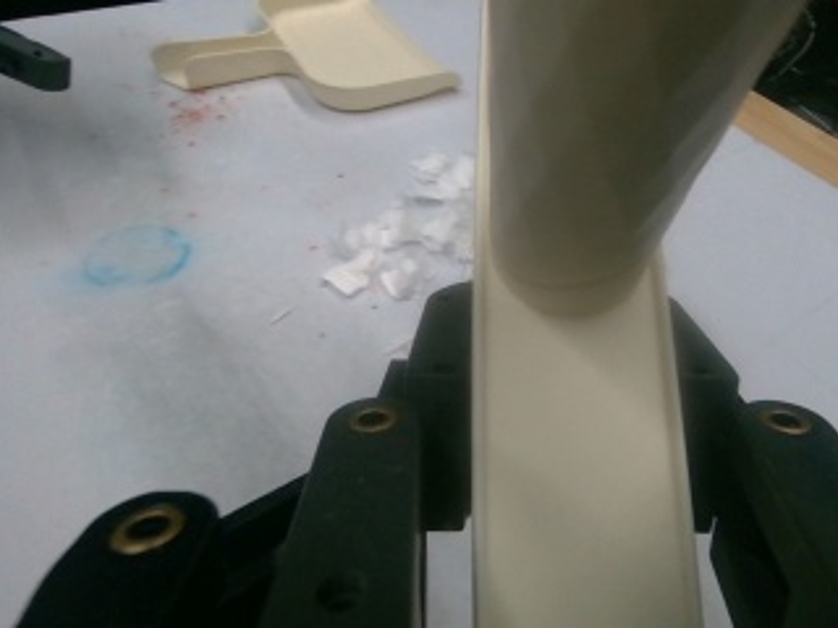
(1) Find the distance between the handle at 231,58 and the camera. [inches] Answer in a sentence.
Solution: The camera is separated from the handle at 231,58 by 15.2 inches.
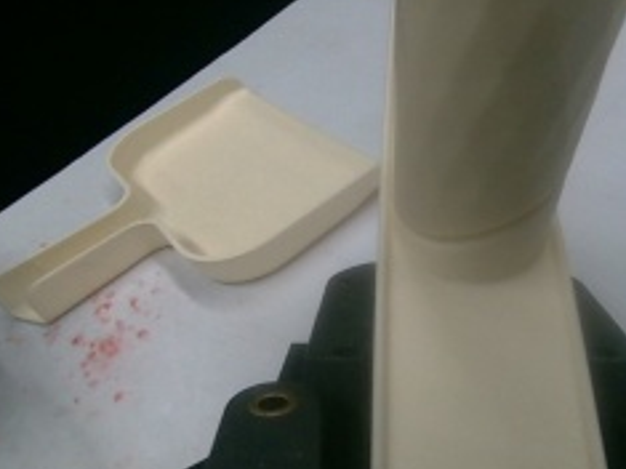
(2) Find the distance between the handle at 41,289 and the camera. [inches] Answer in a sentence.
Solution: The camera is separated from the handle at 41,289 by 10.8 inches.
